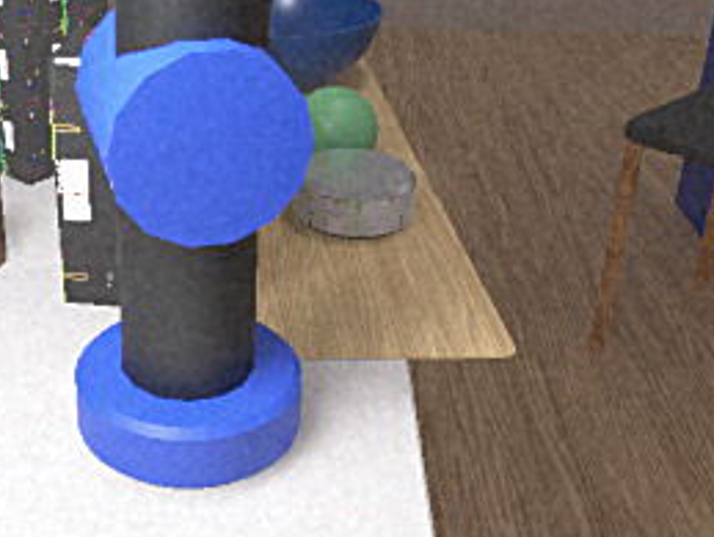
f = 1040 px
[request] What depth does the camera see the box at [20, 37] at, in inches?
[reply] around 27.6 inches
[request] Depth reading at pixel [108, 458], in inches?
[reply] around 19.0 inches
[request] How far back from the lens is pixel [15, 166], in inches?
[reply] around 29.9 inches
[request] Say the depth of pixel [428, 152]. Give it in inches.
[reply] around 114.7 inches
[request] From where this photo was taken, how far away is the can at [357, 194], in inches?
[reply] around 27.5 inches
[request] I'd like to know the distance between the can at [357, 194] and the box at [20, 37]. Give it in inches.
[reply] around 10.3 inches
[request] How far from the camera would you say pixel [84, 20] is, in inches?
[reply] around 29.5 inches
